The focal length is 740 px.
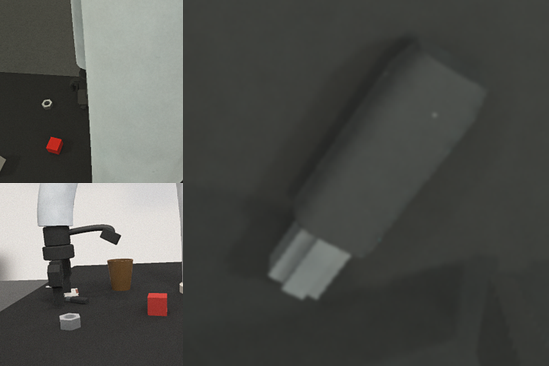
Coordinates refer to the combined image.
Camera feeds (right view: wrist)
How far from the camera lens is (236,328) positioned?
0.560ft

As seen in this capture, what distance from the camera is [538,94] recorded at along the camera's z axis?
0.14 m

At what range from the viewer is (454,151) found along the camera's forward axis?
0.15m

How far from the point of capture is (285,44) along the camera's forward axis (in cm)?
13.6

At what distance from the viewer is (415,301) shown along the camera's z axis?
169 mm

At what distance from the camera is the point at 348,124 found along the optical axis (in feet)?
0.46
